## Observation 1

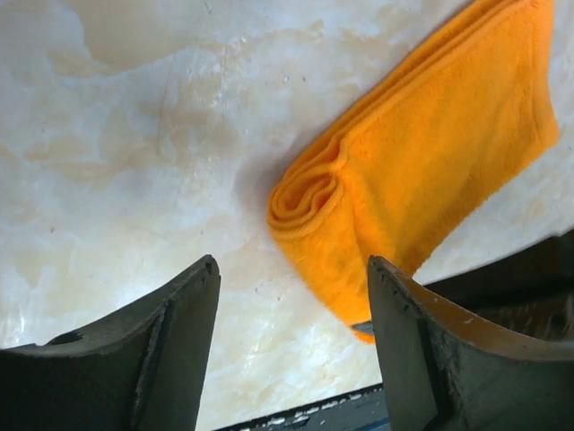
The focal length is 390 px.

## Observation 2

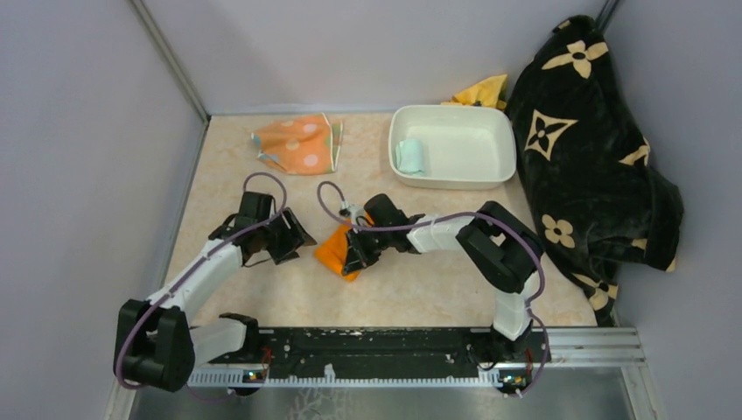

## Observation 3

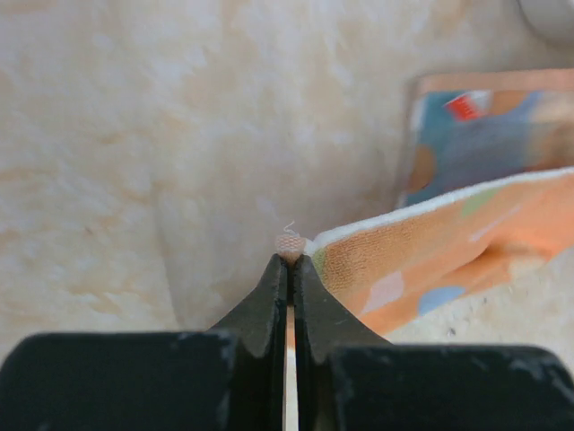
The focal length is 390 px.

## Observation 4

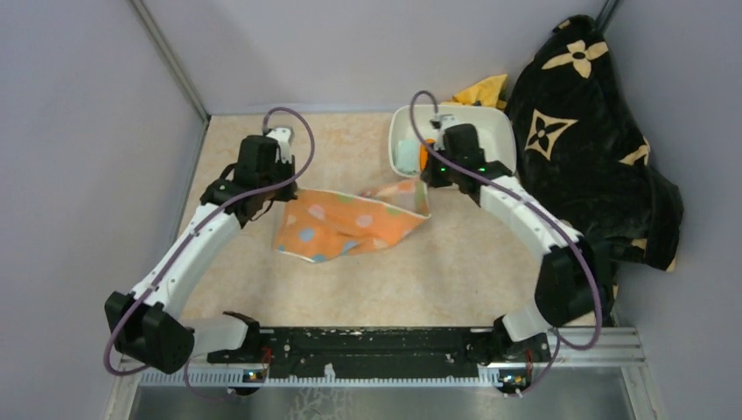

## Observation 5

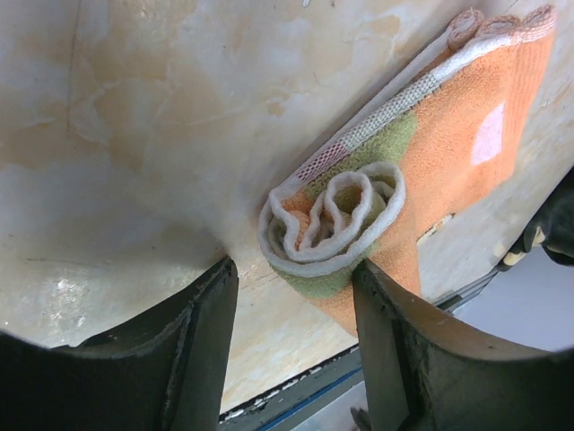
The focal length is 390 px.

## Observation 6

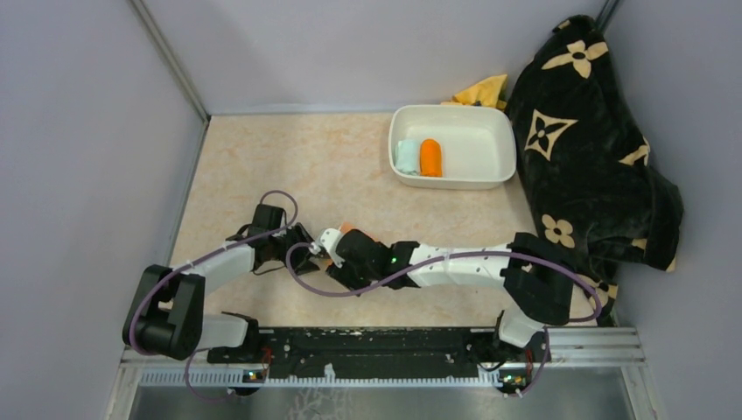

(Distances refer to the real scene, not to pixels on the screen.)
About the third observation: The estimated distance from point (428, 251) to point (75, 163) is 29.7 centimeters.
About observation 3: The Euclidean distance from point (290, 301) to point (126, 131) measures 28.6 centimeters.
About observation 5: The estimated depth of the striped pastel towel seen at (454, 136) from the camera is 15.9 centimeters.
